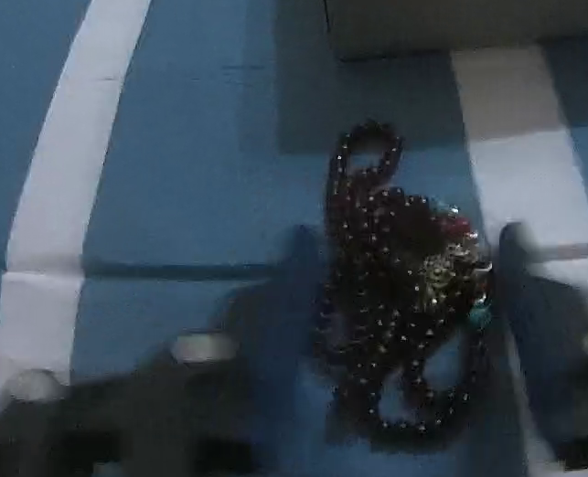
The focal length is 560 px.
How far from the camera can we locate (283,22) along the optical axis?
0.565ft

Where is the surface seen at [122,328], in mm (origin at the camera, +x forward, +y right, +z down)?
(136, -43, 24)

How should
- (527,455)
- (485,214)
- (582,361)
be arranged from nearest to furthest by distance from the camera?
(582,361) < (527,455) < (485,214)

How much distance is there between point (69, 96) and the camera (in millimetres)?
175

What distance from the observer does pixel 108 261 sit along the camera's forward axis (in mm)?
145

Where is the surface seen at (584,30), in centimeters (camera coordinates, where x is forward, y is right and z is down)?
(14.3, 8.6, -6.0)

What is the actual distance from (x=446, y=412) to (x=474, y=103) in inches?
3.28

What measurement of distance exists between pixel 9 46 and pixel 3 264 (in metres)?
0.097

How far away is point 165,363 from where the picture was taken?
0.280 feet

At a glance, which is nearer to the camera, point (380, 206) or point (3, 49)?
point (380, 206)

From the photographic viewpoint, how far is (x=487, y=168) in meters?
0.136

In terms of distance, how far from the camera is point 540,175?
13.2cm

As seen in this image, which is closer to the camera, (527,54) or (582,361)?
(582,361)

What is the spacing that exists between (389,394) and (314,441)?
0.019 metres

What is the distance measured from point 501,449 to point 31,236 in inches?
5.24

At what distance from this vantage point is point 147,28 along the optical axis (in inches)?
7.21

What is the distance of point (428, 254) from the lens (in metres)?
0.126

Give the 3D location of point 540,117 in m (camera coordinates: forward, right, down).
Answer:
(0.139, 0.067, -0.032)

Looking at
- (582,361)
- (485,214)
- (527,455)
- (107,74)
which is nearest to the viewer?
(582,361)

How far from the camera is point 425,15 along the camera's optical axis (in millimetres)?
140

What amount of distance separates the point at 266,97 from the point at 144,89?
42mm

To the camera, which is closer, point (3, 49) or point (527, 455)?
point (527, 455)

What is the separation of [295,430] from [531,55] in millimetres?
123
